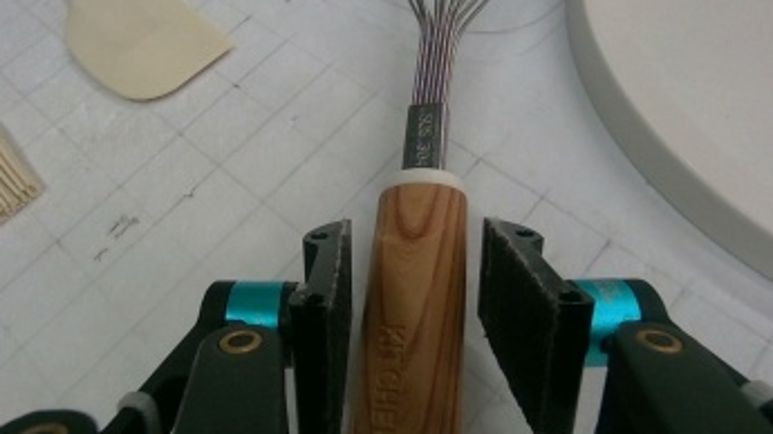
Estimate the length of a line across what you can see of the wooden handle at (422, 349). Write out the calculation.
True size ≈ 1.6 cm
Opposite edges: (365, 346), (461, 352)
Apparent size = √((461 - 365)² + (352 - 346)²) = 96 px
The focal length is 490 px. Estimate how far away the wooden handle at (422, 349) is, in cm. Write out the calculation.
Distance = focal length · true size / apparent size = 490 · 1.6 / 96 = 8.2 cm
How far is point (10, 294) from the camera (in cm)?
13.4
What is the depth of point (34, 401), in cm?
12.1
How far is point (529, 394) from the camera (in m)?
0.076
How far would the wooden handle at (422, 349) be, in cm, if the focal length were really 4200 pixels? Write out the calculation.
Distance = focal length · true size / apparent size = 4200 · 1.6 / 96 = 70.0 cm
